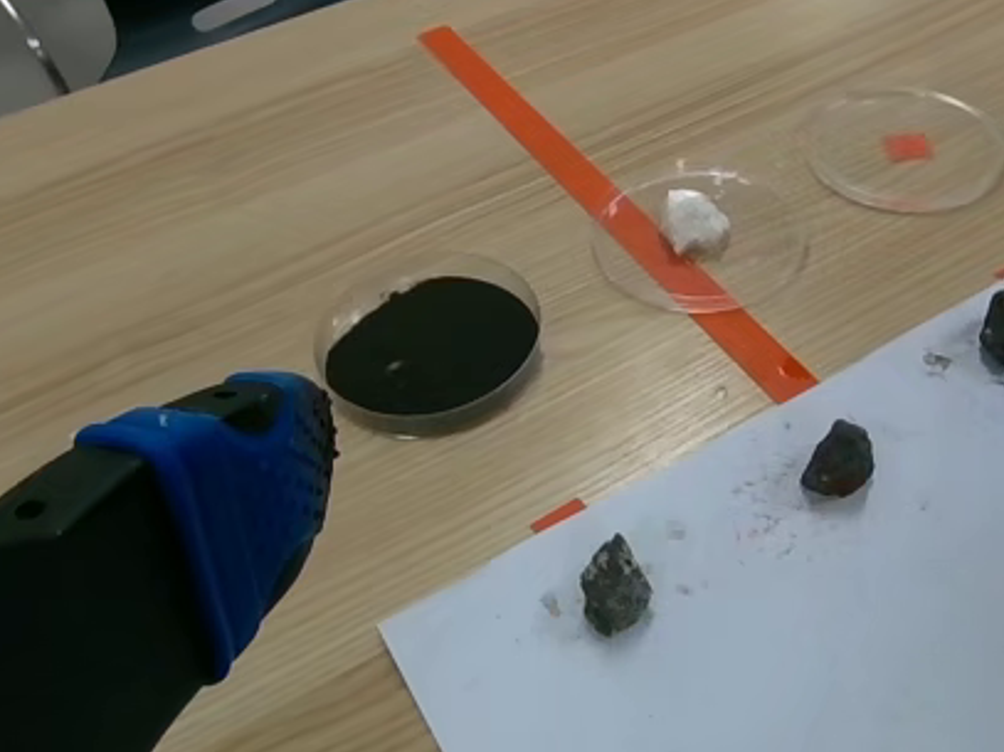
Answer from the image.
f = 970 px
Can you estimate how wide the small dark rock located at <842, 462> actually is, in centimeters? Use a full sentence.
The width across the small dark rock located at <842, 462> works out to 2.2 cm.
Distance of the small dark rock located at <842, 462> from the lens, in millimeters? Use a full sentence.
Looking through the camera, the small dark rock located at <842, 462> is about 324 mm away.
